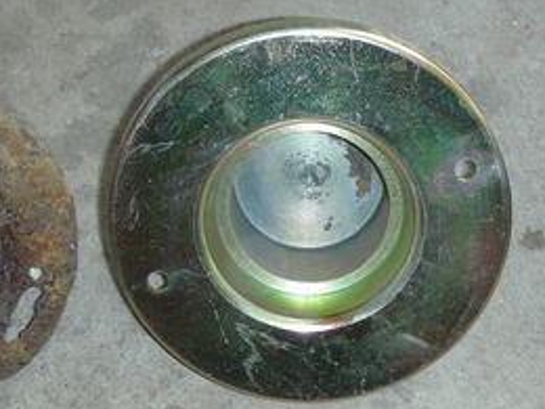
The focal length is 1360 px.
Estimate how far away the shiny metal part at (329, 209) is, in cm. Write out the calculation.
Edges: (99, 209), (511, 209)
True size ~ 16.2 cm
Apparent size = 511 - 99 = 412 px
Depth = focal length * true size / apparent size = 1360 * 16.2 / 412 = 53.5 cm
